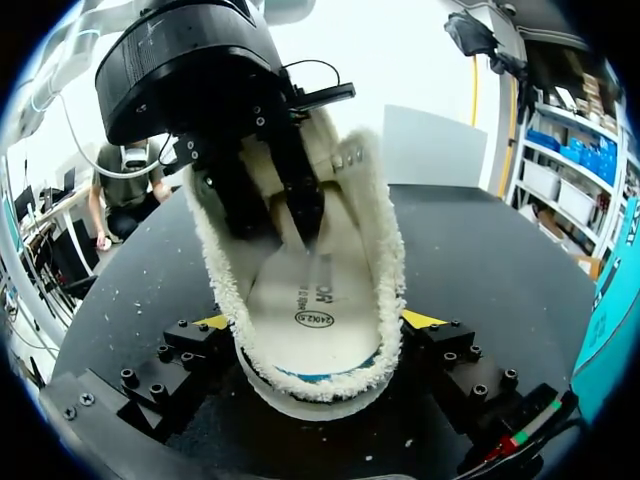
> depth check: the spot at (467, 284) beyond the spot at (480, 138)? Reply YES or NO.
NO.
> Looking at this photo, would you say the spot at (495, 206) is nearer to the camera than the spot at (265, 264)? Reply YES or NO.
NO.
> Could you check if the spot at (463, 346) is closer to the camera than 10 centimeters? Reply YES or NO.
YES.
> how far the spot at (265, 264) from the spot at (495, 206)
Approx. 41.7 centimeters.
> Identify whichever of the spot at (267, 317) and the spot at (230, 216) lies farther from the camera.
The spot at (230, 216).
